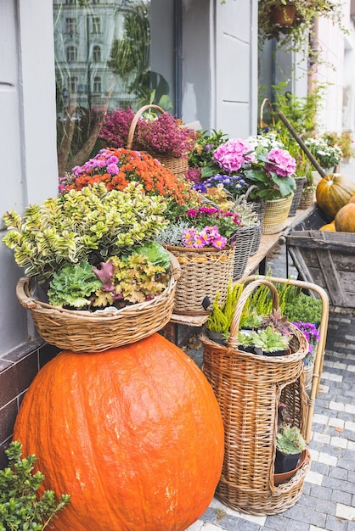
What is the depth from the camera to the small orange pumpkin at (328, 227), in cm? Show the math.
Edges: (319, 229), (335, 229)
Real size across the line of sight ≈ 13.7 cm
Size in the image = 335 - 319 = 16 px
Focal length ≈ 540 px
Depth = focal length × real size / size in the image = 540 × 13.7 / 16 = 462.4 cm
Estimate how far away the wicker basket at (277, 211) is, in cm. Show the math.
Edges: (293, 193), (262, 234)
Real size across the line of sight ≈ 43.3 cm
Size in the image = √((293 - 262)² + (234 - 193)²) = 51 px
Depth = focal length × real size / size in the image = 540 × 43.3 / 51 = 458.5 cm
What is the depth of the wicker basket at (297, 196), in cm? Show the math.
Edges: (301, 176), (294, 216)
Real size across the line of sight ≈ 39.5 cm
Size in the image = √((301 - 294)² + (216 - 176)²) = 41 px
Depth = focal length × real size / size in the image = 540 × 39.5 / 41 = 520.2 cm
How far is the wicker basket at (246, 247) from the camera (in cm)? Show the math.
Edges: (258, 220), (233, 281)
Real size across the line of sight ≈ 41.7 cm
Size in the image = √((258 - 233)² + (281 - 220)²) = 66 px
Depth = focal length × real size / size in the image = 540 × 41.7 / 66 = 341.2 cm
